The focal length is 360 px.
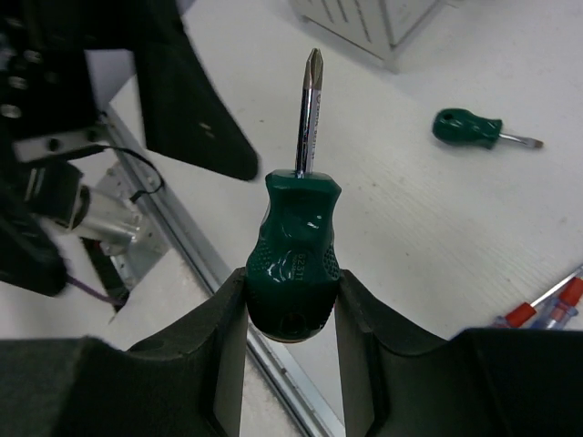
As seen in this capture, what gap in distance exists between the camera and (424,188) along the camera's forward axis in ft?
1.17

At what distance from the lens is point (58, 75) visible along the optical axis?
0.17 meters

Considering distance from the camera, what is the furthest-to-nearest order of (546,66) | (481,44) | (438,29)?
(438,29) > (481,44) > (546,66)

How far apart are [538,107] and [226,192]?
1.153ft

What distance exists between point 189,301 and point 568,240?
39.0 cm

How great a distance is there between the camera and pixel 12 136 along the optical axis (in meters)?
0.15

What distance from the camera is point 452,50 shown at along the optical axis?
38.8cm

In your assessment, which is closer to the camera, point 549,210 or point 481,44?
point 549,210

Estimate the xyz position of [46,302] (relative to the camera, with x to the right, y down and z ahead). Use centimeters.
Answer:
(-38.4, 12.5, 54.4)

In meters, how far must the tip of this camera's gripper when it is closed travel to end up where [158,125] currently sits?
0.11

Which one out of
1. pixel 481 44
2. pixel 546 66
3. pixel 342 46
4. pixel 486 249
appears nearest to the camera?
pixel 486 249

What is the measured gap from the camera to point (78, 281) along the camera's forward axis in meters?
0.48

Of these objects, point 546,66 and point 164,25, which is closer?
point 164,25

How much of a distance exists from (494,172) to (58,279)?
1.152 feet

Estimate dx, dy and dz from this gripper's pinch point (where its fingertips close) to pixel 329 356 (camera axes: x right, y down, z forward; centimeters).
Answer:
(3.5, 11.0, 20.2)

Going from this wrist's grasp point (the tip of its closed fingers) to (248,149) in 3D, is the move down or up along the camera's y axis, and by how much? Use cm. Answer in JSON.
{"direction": "up", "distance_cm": 5.7}

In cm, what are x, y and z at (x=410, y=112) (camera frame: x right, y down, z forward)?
(12.4, -11.8, 38.7)

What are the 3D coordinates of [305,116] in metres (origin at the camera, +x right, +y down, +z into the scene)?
(0.003, -0.036, 0.122)

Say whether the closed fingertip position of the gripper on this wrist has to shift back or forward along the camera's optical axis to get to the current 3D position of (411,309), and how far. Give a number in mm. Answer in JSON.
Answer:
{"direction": "forward", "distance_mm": 183}

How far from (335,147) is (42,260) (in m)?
0.35

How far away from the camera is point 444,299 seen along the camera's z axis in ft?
1.06

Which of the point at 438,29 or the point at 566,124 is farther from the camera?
the point at 438,29

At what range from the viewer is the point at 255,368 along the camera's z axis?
0.38m

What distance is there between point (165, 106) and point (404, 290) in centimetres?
26.2

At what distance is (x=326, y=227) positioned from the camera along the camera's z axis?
0.12 m

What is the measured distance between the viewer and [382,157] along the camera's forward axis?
0.39 meters

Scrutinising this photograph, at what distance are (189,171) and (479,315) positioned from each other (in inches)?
15.51
